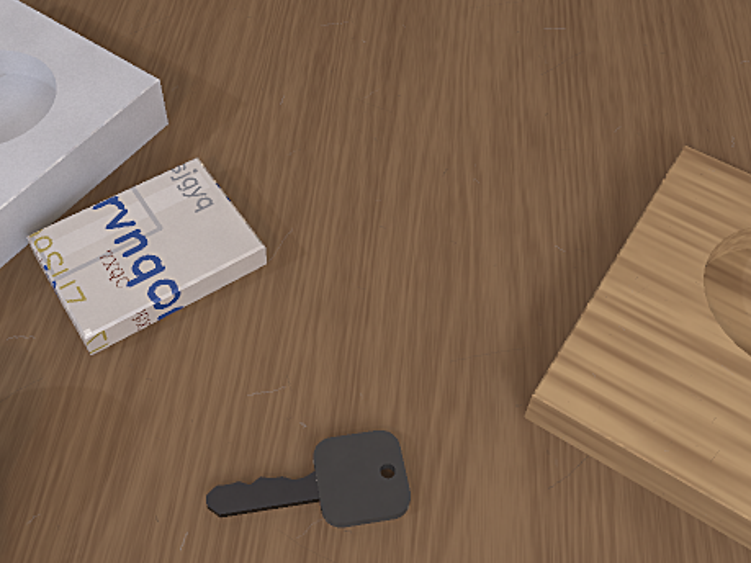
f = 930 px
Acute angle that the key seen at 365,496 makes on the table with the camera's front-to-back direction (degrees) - 76°
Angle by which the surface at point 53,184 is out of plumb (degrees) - 0°
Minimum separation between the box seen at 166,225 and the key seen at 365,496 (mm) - 54 mm
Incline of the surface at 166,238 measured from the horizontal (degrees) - 0°
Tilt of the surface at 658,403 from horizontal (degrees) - 0°
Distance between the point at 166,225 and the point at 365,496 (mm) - 101 mm
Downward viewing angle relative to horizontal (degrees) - 56°
